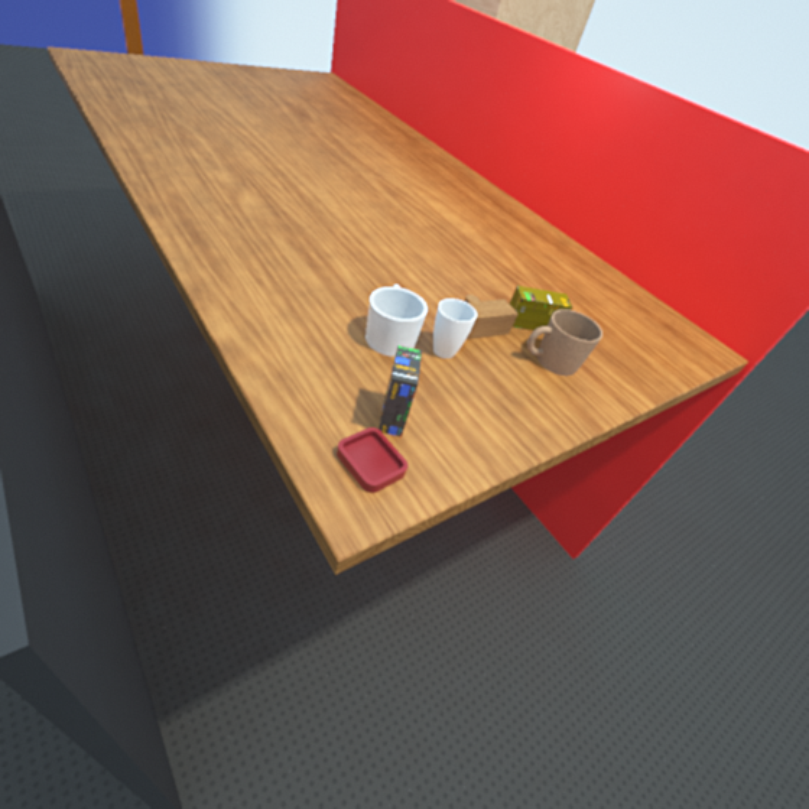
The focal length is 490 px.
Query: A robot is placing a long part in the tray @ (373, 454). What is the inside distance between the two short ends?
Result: 6 cm.
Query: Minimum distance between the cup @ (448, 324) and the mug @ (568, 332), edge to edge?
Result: 9 cm.
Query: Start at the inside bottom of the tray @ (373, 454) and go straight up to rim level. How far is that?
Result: 1 cm.
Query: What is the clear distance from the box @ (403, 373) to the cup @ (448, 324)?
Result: 11 cm.
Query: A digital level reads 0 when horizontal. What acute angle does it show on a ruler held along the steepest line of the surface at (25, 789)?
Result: 0°.
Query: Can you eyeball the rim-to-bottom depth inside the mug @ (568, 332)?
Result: 7 cm.
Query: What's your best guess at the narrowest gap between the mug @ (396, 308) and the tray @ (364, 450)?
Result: 15 cm.
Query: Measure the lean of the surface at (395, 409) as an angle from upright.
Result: 0°.
